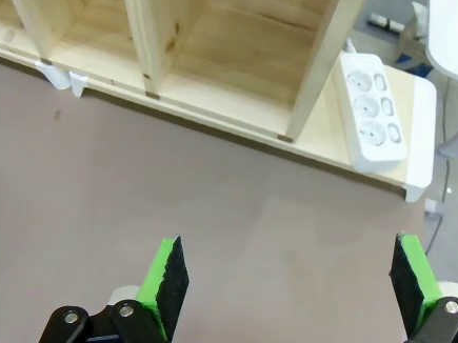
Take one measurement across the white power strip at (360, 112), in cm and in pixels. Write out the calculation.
True size ≈ 7.9 cm
Edge pixels: (341, 116), (395, 105)
Size in pixels = √((395 - 341)² + (116 - 105)²) = 55 px
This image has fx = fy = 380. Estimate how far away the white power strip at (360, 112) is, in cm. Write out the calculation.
Depth = focal length × true size / size in pixels = 380 × 7.9 / 55 = 54.6 cm
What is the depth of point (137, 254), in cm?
46.4
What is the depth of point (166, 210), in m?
0.50
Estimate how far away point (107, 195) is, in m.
0.49
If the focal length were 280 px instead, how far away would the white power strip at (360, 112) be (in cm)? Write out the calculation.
Depth = focal length × true size / size in pixels = 280 × 7.9 / 55 = 40.2 cm
